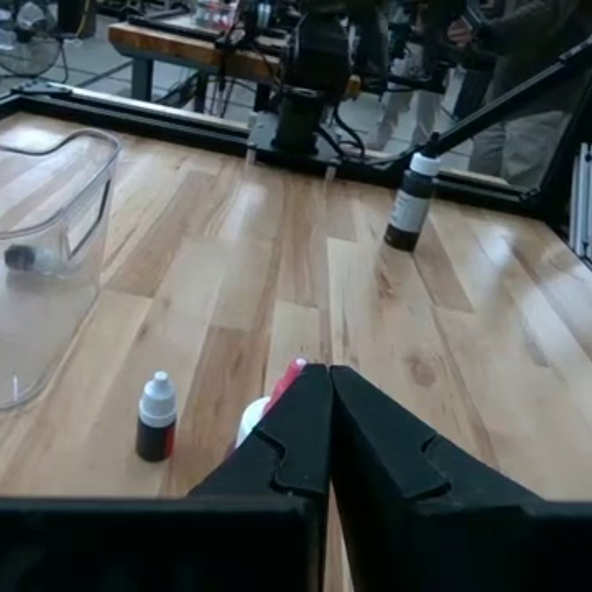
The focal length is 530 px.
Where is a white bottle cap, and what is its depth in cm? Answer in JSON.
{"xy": [160, 393], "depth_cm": 25.4}
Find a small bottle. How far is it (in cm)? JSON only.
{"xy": [420, 178], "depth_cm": 52.2}
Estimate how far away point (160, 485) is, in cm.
25.8
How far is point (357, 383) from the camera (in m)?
0.093
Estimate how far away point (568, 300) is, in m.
0.534
